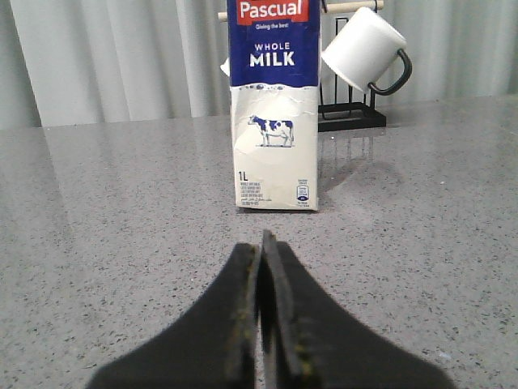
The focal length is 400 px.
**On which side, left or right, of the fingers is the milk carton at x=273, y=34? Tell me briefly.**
Right, as far as I can tell.

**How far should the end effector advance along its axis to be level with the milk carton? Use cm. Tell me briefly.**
Still 23.0 cm.

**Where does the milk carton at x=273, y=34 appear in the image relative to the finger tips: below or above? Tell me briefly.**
The milk carton at x=273, y=34 appears above the finger tips in the image.

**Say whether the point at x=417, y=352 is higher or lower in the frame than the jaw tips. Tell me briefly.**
In the frame, the point at x=417, y=352 appears lower than the jaw tips.

